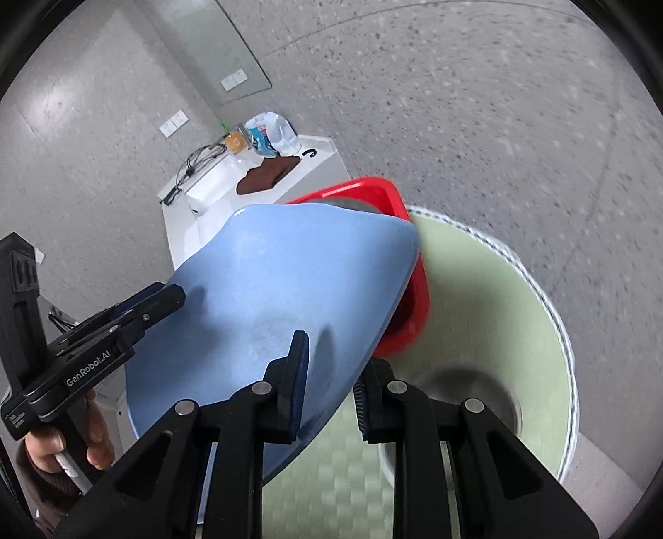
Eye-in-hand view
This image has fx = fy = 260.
[request] What distance is there between the spot at pixel <126, 205> and the spot at pixel <318, 419>? Report lengths in meters.
[reply] 1.689
[request] Guess how far the spot at pixel <446, 433> is from the lens. Report lengths in meters.
[reply] 0.061
[request] Who's farther from the camera here, the spot at pixel <178, 211> or the spot at pixel <155, 246>?
[reply] spot at pixel <155, 246>
[request] If you stretched a string from the spot at pixel <371, 376> straight to the spot at pixel <446, 433>, how long would it be? Report lengths in meters.
[reply] 0.035
[request] Please compute the straight-line distance between the spot at pixel <155, 246> and the spot at pixel <399, 59>. Report lengths in meters.
[reply] 1.670
[request] Give the depth of the spot at pixel <399, 59> relative to the camera. Report lengths in meters.
[reply] 0.290
[request] what is distance of the spot at pixel <371, 376> to the camera
Report lengths in meters.
[reply] 0.086
